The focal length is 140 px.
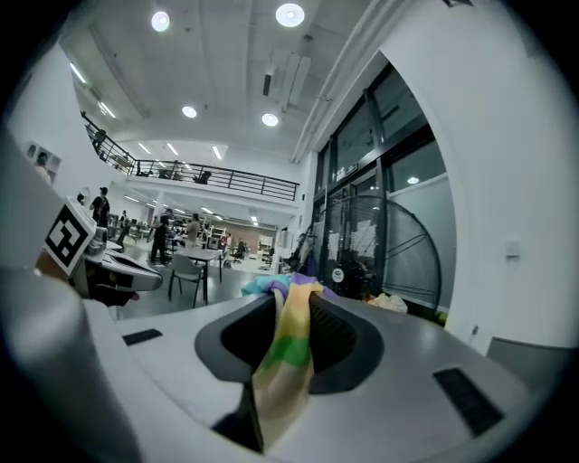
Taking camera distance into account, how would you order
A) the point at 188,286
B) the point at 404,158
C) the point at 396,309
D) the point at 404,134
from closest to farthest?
the point at 396,309 < the point at 404,134 < the point at 404,158 < the point at 188,286

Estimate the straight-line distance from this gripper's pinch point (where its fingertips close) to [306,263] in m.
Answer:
3.052

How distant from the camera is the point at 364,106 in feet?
7.637

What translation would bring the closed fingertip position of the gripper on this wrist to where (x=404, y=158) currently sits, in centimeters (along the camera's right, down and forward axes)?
(154.3, -95.6, 132.9)

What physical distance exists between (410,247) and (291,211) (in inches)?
176.68

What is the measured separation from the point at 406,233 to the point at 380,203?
54.6cm

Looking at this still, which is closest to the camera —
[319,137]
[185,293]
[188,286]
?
[185,293]

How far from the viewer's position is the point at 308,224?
4.285 m

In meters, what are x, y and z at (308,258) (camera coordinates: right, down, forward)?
(0.378, 0.750, 3.053)

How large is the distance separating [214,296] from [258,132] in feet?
18.608

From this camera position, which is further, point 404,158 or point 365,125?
point 365,125

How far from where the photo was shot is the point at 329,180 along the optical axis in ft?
11.612

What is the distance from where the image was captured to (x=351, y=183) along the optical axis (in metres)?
2.466

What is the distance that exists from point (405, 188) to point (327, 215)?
1.988m

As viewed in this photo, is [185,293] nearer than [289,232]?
Yes

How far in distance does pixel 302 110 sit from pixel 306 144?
3.913 ft

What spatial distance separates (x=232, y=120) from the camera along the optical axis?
4.280 m

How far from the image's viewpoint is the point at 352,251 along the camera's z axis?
2159 millimetres

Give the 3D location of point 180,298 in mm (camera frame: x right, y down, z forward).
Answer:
(-1794, 1193, 1701)

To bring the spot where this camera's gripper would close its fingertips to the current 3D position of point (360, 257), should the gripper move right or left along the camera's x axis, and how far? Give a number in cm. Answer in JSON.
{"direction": "right", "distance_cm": 106.4}

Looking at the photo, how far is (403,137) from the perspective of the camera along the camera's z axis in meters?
1.242

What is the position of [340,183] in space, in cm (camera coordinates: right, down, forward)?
(105.4, -90.5, 278.3)

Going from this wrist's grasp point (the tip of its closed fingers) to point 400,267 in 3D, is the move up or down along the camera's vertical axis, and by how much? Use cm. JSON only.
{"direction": "down", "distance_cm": 42.5}

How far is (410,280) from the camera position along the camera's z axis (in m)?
1.121

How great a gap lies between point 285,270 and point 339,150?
3.536 m

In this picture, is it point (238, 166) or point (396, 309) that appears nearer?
point (396, 309)

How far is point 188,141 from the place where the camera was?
485.5 cm
